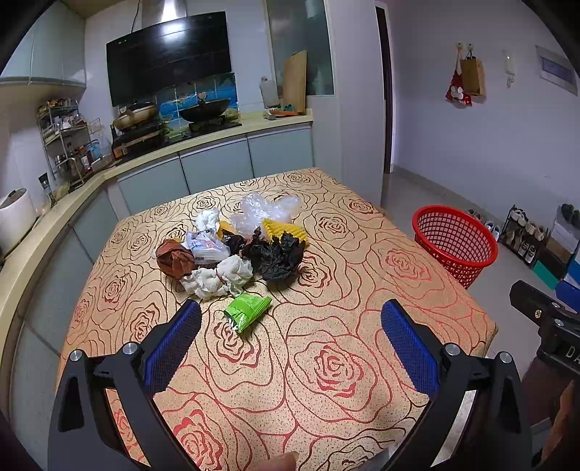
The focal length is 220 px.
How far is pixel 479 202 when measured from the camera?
1465mm

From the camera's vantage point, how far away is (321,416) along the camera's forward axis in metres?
0.158

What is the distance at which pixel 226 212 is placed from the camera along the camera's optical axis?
0.485 m

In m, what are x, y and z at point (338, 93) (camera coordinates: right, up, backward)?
(0.224, 0.672, -0.843)

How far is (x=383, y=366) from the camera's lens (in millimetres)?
190

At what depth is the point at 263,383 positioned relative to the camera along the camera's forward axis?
0.626 feet

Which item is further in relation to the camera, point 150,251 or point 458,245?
point 458,245

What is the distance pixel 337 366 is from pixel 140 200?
117.3 cm

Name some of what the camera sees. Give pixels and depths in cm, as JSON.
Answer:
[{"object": "green wrapper", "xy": [246, 309], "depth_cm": 24.3}, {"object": "table", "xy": [362, 290], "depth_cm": 27.8}]

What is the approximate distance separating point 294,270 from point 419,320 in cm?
17.5

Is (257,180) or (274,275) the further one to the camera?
(257,180)

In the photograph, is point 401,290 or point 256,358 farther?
point 401,290

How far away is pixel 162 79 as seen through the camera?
988mm

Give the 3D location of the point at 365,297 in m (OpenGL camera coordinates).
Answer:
(0.097, -0.072, -0.267)

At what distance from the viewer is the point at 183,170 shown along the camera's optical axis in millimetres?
997

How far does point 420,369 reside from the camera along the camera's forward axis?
64 mm

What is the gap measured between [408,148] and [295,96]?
1588 mm

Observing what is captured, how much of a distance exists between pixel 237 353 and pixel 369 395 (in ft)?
0.480
